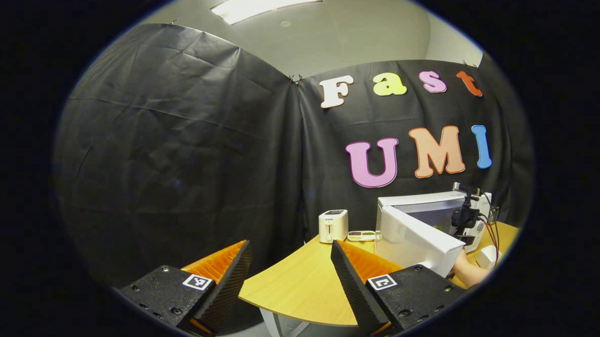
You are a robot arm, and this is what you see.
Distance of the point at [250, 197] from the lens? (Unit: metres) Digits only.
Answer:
0.659
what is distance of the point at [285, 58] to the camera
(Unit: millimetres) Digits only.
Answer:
1315
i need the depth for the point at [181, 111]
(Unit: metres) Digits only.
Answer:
0.438
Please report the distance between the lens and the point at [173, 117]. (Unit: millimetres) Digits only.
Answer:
413
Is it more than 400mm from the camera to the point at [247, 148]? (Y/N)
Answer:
Y.
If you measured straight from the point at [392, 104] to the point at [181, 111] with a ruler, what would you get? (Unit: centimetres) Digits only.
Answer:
109.0
